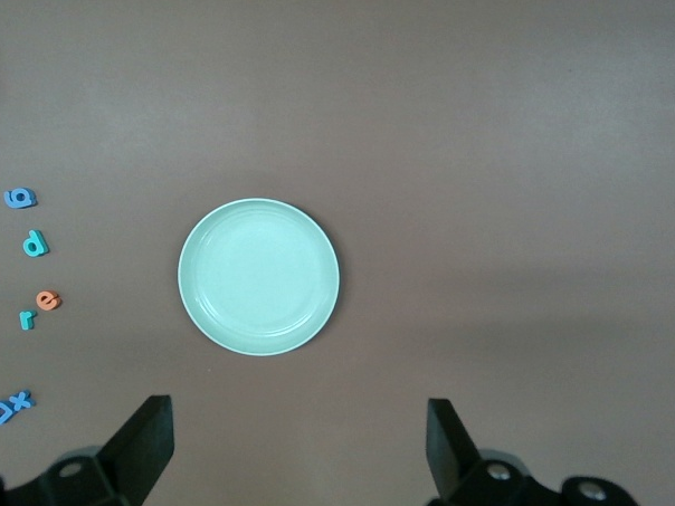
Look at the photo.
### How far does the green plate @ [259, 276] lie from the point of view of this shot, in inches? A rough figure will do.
22

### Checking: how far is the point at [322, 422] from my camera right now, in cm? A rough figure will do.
59

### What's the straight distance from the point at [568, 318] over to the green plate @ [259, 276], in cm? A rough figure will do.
40

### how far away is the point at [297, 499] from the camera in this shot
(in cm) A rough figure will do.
61

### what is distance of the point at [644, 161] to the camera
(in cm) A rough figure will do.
53

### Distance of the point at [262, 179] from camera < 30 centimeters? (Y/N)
N.

